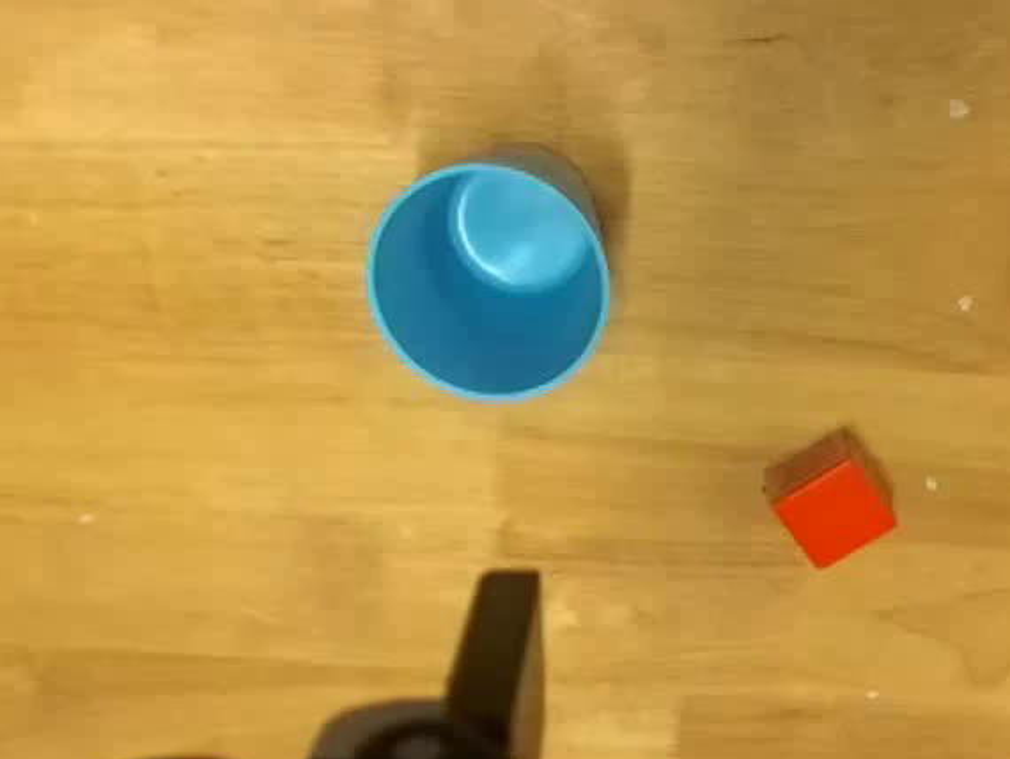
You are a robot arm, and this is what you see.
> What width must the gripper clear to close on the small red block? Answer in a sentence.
The width across the small red block works out to 4.6 centimeters.
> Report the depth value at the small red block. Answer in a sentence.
Looking through the camera, the small red block is about 51.9 centimeters away.
